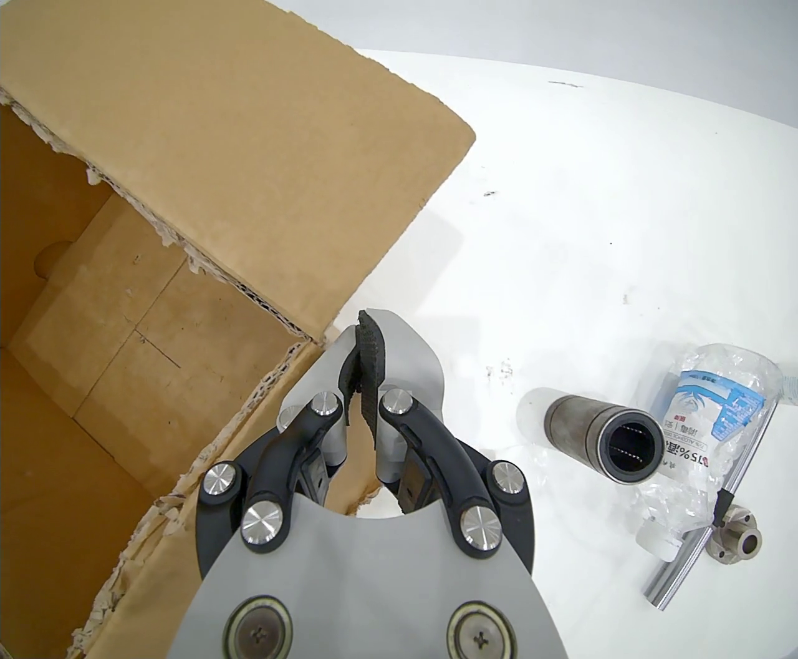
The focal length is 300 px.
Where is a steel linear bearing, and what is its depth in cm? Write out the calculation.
Position in the image: (591, 436)
Edges: (592, 468), (614, 404)
Size in pixels = √((614 - 592)² + (468 - 404)²) = 68 px
Actual size ≈ 4.8 cm
Distance from the camera = focal length × actual size / size in pixels = 300 × 4.8 / 68 = 21.2 cm
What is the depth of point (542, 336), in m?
0.277
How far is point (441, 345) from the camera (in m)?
0.279
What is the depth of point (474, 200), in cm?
29.0
